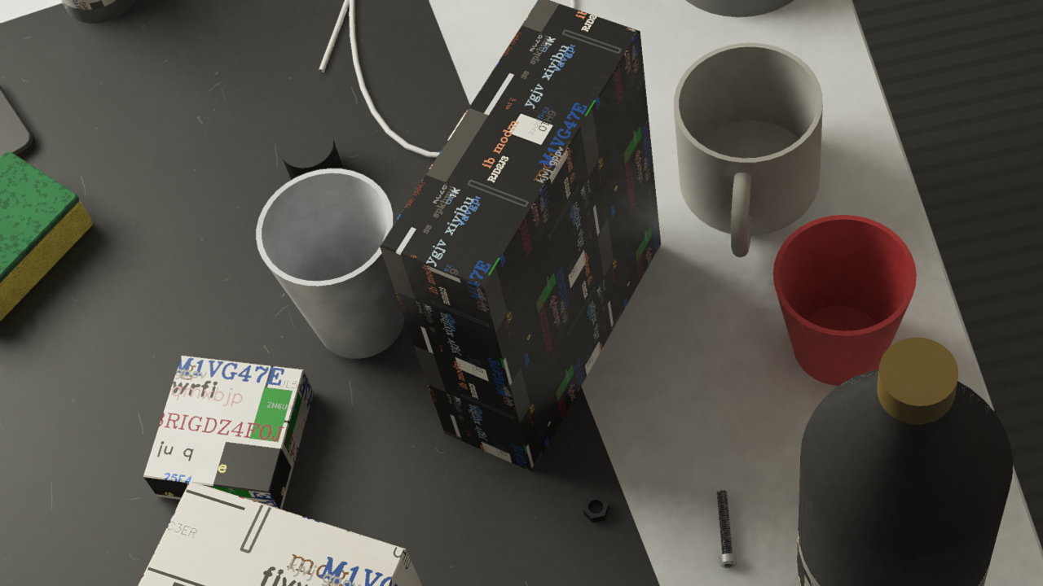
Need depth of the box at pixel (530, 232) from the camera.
89.6 centimetres
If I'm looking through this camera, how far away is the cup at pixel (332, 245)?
108.8 centimetres
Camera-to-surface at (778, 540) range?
100.7 centimetres
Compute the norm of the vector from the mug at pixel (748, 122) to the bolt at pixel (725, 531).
27.9 centimetres
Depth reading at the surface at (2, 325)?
113.9 centimetres
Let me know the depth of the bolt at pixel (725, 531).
100.5 centimetres
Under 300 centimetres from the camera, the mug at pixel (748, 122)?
yes
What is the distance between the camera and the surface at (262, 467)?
103.4 centimetres
